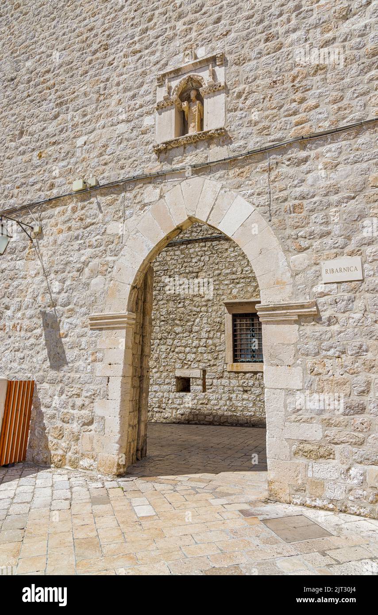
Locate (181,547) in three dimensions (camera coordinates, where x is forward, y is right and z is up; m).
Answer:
(2.58, -0.05, -1.55)

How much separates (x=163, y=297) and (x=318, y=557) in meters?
7.59

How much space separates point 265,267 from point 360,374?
50.6 inches

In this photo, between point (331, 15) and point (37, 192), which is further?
point (37, 192)

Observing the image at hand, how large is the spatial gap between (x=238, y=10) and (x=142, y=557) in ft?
17.5

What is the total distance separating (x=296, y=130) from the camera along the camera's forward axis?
393cm

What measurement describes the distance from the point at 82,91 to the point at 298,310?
422cm

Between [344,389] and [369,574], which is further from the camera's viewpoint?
[344,389]

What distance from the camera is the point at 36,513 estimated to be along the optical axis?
3.22 m

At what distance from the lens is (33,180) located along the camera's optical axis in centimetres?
561

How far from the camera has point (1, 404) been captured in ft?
15.5

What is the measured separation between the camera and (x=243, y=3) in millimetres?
4441

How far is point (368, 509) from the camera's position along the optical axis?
10.3ft

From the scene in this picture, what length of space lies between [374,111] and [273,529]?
360 centimetres

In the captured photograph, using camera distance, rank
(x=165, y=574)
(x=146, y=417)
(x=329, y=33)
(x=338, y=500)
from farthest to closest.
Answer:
(x=146, y=417) > (x=329, y=33) > (x=338, y=500) > (x=165, y=574)

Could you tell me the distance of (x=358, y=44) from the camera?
3740 mm

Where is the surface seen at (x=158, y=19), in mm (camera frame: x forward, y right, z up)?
(4969, -384, 3594)

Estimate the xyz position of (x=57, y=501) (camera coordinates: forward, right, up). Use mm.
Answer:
(3529, -1167, -1725)

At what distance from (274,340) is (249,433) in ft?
13.9

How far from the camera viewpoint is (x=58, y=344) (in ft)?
16.3

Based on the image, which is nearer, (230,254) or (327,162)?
(327,162)

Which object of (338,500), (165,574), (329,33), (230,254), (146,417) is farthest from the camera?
(230,254)

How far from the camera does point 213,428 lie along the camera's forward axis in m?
8.08
